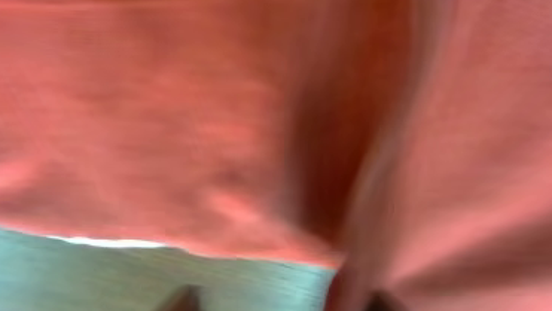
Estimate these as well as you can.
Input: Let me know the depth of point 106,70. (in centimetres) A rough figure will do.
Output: 11
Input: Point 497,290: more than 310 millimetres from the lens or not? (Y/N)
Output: N.
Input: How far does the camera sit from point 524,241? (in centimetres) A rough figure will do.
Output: 14
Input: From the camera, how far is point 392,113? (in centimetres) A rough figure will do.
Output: 11
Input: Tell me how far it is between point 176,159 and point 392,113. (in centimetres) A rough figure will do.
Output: 5
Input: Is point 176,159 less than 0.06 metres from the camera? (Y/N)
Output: N.
